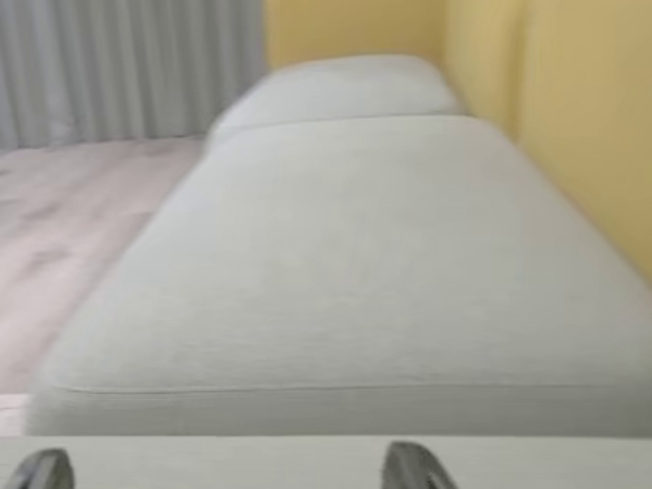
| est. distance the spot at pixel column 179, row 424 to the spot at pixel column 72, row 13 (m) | 3.48 |
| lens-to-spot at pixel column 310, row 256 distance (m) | 0.77 |
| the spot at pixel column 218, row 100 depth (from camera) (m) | 3.78 |
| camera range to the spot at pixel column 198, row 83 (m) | 3.76 |
